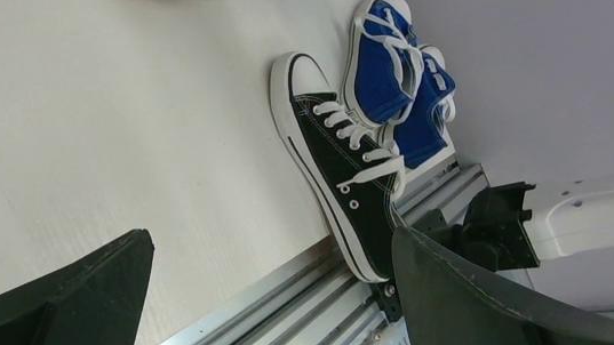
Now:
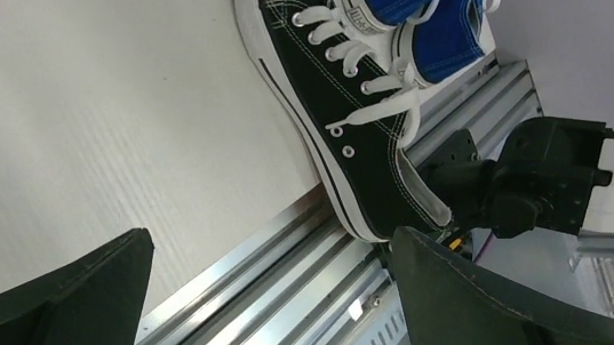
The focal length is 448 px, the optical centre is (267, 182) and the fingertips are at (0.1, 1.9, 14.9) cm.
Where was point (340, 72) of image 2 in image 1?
[347, 146]
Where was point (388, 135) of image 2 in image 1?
[383, 191]
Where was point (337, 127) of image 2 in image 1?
[346, 186]
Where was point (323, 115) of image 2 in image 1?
[334, 177]
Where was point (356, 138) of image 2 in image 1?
[359, 194]
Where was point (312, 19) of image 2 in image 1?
[327, 110]
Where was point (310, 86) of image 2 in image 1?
[325, 156]
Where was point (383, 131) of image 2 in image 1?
[379, 188]
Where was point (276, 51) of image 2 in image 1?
[301, 131]
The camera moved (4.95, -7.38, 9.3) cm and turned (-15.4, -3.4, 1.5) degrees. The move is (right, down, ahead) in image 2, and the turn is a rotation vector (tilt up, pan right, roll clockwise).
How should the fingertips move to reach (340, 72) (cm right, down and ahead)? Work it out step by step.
In image 1: (347, 146)
Lens distortion: small
Without the rotation = (347, 146) rotated by (15.4, 3.4, -1.5) degrees = (378, 15)
Parallax in y = 15 − 72 = -57 px
Pixels from centre = 15 − 182 = -167 px
Depth = (focal length × move down − pixels from centre × move ahead) / parallax = (448 × (-7.38) − (-167) × 9.3) / (-57) = (-3306.24 − (-1553.1)) / (-57) = -1753.14 / (-57) = 30.8 cm
Right of the camera = (x − centre x) × depth / focal length = (340 − 267) × 30.8 / 448 = 5.0 cm
Down from the camera = (y − centre y) × depth / focal length = (72 − 182) × 30.8 / 448 = -7.6 cm
Offset = (right, down, depth) − fingertips = (5.0, -7.6, 30.8) − (0.1, 1.9, 14.9) = (4.9, -9.5, 15.9) cm
Would the fingertips close on that exact spot? no
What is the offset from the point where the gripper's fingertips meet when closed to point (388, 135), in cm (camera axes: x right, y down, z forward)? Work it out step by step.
In image 1: (383, 191)
Lens distortion: small
Without the rotation = (383, 191) rotated by (15.4, 3.4, -1.5) degrees = (415, 64)
Parallax in y = 64 − 135 = -71 px
Pixels from centre = 64 − 182 = -118 px
Depth = (focal length × move down − pixels from centre × move ahead) / parallax = (448 × (-7.38) − (-118) × 9.3) / (-71) = (-3306.24 − (-1097.4)) / (-71) = -2208.84 / (-71) = 31.1 cm
Right of the camera = (x − centre x) × depth / focal length = (388 − 267) × 31.1 / 448 = 8.4 cm
Down from the camera = (y − centre y) × depth / focal length = (135 − 182) × 31.1 / 448 = -3.3 cm
Offset = (right, down, depth) − fingertips = (8.4, -3.3, 31.1) − (0.1, 1.9, 14.9) = (8.3, -5.2, 16.2) cm
Would the fingertips close on that exact spot? no
